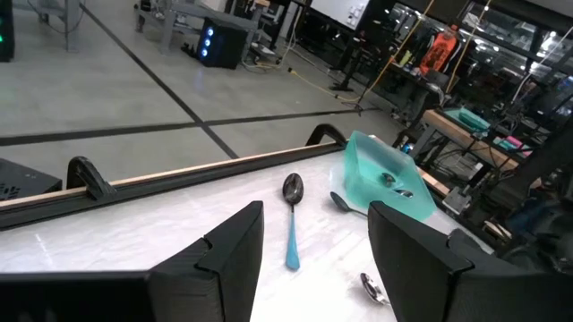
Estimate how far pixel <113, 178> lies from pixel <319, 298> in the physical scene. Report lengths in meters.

About 1.393 m apart.

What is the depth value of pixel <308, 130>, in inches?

Approximately 111.8 in.

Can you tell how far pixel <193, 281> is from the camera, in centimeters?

That's 4.7 cm.

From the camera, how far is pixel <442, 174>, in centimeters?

I'd say 265.1 cm.

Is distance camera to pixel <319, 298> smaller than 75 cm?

Yes

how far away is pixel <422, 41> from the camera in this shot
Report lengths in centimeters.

Roughly 382.4 cm from the viewpoint.

